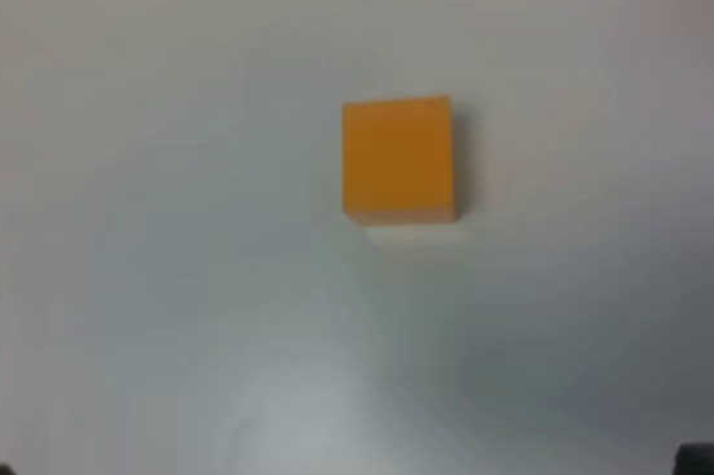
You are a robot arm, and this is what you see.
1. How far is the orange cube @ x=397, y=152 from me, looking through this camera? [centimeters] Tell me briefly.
Roughly 28.8cm.
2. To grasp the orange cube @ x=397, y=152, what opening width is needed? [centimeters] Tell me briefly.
Probably around 4.0cm.
